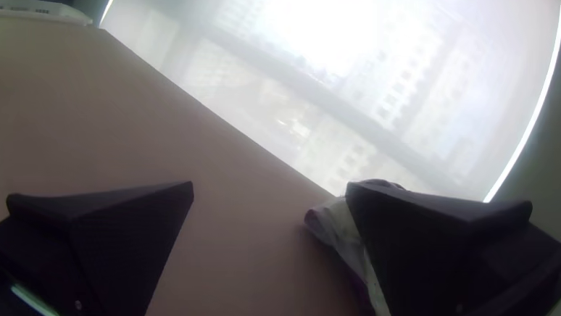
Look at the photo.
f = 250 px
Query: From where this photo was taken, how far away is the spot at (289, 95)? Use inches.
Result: 31.2 inches
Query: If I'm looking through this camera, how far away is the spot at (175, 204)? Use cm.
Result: 9.0 centimetres
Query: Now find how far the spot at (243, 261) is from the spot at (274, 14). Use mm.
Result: 753 millimetres
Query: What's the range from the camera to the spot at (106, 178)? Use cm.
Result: 25.3 centimetres
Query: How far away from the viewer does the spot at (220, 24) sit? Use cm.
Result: 78.8 centimetres
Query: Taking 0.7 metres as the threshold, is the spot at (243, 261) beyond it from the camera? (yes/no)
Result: No
